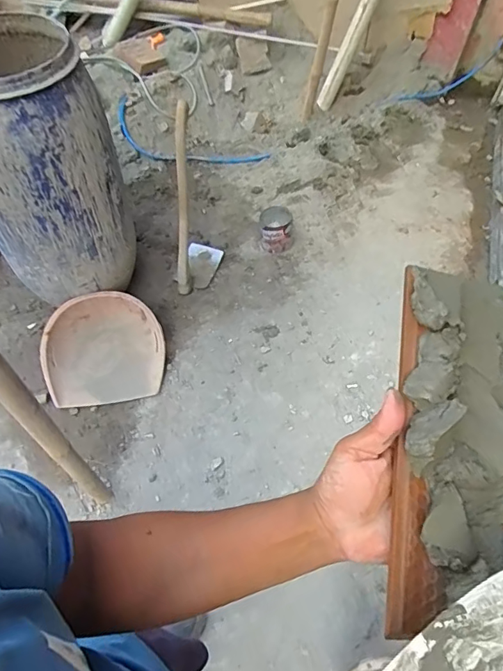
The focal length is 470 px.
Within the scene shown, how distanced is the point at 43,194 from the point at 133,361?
672mm

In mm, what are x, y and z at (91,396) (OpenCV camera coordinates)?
(-602, 229, 1759)

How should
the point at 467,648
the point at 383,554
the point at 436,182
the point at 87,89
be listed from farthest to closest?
the point at 436,182 > the point at 87,89 > the point at 383,554 > the point at 467,648

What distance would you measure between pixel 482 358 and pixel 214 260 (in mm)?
1881

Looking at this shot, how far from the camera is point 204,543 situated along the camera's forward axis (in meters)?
0.38

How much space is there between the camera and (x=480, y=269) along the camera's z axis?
81.94 inches

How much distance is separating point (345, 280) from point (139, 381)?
0.96m

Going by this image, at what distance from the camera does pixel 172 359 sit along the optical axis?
184.4 centimetres

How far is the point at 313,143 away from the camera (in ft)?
8.35

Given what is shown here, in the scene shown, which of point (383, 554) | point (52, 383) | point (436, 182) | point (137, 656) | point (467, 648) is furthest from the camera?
point (436, 182)

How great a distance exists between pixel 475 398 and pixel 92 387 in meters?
1.65

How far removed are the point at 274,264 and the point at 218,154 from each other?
0.94 meters

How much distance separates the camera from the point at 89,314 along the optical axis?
73.19 inches

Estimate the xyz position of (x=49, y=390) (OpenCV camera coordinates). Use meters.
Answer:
(-0.769, 0.208, 1.784)

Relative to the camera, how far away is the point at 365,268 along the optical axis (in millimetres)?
2052

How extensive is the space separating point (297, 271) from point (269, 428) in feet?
2.49

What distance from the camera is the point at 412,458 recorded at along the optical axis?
1.037 feet

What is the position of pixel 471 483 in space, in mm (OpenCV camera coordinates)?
(150, 100, 319)

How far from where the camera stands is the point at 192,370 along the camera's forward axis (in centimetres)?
182.4

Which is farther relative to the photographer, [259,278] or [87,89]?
[259,278]

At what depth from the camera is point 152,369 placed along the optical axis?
179.3 cm

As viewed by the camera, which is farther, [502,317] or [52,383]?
[52,383]

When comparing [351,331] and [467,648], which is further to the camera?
[351,331]
